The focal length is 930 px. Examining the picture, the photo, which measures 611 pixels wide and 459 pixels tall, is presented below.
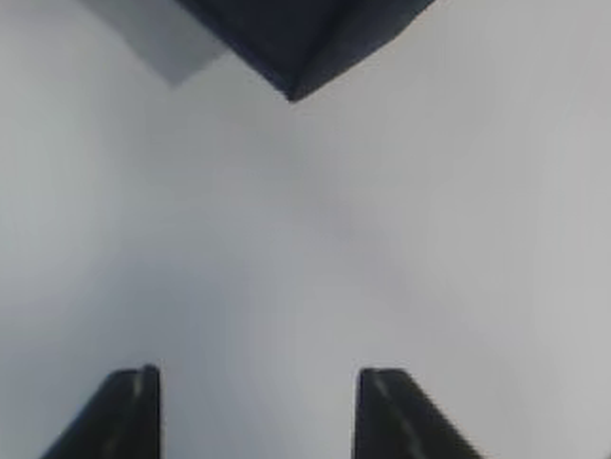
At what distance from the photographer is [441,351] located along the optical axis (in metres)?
0.303

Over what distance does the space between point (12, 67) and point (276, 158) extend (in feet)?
0.290

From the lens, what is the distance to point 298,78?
0.778 ft

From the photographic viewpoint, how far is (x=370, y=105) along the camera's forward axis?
314 millimetres

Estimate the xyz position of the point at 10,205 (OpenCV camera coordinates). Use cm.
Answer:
(-9.0, -0.7, 27.9)

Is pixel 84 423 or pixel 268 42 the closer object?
pixel 84 423

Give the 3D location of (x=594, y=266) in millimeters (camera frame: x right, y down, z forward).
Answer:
(97, 12, 322)

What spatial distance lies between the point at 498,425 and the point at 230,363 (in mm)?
87

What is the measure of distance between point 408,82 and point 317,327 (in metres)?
0.090

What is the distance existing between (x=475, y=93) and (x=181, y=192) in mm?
108

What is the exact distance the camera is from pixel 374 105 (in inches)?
12.36

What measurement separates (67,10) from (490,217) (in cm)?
15.5

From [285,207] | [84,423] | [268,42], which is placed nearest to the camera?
[84,423]

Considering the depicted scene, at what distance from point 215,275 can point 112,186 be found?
4.2 centimetres

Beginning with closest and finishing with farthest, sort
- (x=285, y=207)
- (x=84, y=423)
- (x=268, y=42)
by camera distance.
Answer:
(x=84, y=423)
(x=268, y=42)
(x=285, y=207)

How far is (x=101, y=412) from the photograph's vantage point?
102 millimetres

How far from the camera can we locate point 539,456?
0.305 metres

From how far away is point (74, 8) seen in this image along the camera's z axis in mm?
295

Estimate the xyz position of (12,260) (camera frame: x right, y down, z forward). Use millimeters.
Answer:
(-88, 9, 276)

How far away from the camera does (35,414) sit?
0.886 feet

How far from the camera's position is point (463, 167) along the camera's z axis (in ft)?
1.041

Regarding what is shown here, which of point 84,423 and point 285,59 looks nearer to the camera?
point 84,423

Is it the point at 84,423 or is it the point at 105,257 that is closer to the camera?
the point at 84,423
